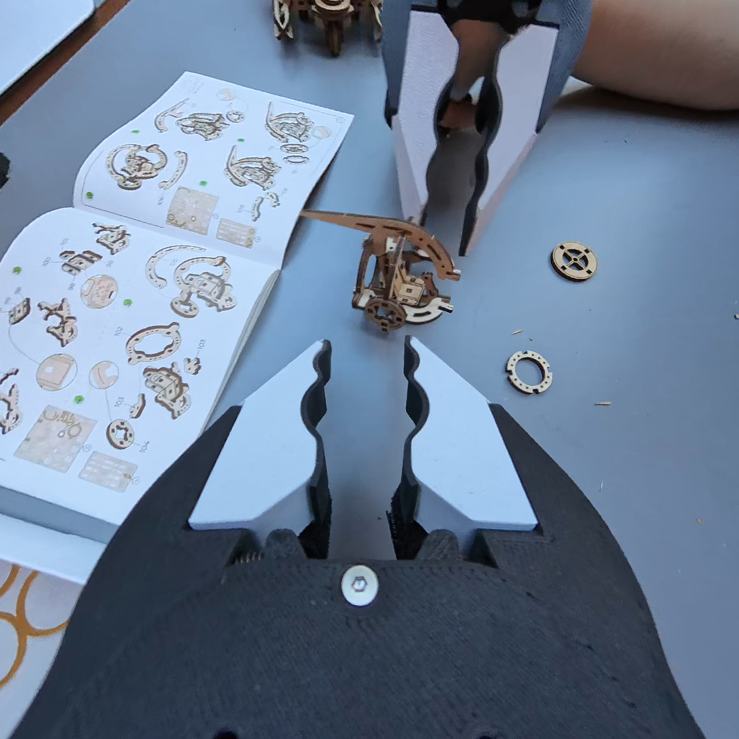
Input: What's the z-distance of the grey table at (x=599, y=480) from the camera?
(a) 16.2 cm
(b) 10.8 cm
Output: a
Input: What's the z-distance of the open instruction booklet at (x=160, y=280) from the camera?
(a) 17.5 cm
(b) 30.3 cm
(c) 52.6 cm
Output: a
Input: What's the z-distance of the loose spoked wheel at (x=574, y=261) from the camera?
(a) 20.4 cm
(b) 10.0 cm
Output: a
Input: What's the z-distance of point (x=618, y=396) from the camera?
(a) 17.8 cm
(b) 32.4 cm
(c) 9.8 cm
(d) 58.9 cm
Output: a
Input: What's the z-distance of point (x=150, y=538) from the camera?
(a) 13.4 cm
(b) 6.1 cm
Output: b
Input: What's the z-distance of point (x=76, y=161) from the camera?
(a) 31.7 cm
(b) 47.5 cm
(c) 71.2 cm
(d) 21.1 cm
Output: d
